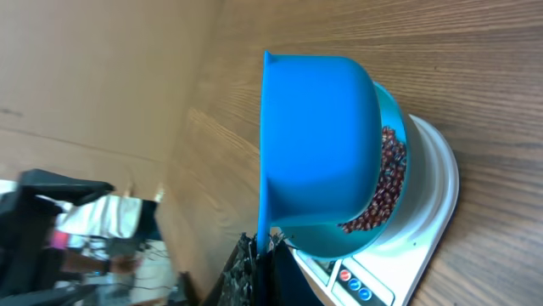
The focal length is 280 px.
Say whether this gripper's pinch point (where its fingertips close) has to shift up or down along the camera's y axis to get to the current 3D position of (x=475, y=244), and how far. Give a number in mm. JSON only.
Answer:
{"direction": "down", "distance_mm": 43}

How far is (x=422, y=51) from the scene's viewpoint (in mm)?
308

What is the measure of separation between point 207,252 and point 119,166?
1.730ft

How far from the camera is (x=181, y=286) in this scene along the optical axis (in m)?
0.62

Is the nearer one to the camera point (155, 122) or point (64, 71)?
point (64, 71)

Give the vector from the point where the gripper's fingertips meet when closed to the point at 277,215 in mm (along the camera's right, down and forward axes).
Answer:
(4, -10, 13)

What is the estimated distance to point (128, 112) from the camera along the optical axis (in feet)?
2.91

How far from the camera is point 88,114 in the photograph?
83.2cm

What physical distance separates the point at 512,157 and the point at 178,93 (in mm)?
907

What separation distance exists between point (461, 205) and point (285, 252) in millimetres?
236

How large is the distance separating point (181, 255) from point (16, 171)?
0.56 m

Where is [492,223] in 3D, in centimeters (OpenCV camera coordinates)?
(18.4, 5.9, 22.4)

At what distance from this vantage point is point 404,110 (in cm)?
31.1

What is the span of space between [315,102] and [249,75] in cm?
55.9

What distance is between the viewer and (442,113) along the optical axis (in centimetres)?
27.5

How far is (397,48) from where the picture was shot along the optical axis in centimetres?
33.4

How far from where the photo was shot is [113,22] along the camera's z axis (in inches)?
30.53

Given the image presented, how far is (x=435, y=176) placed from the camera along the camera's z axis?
0.23 metres

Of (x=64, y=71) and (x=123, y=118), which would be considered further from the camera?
(x=123, y=118)

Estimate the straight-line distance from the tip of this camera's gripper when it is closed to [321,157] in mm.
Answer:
39

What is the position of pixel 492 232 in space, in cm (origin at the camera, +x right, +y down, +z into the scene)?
(18.2, 6.6, 22.3)

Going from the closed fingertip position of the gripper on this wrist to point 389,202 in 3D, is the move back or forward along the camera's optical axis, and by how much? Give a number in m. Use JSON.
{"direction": "forward", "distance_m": 0.154}

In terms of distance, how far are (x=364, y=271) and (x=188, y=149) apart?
2.253ft

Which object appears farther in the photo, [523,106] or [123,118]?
[123,118]

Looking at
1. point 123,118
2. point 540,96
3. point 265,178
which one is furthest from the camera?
point 123,118

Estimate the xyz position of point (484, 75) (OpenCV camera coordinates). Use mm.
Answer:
(200, -71, 253)

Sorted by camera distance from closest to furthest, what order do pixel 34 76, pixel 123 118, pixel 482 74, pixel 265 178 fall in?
pixel 265 178
pixel 482 74
pixel 34 76
pixel 123 118
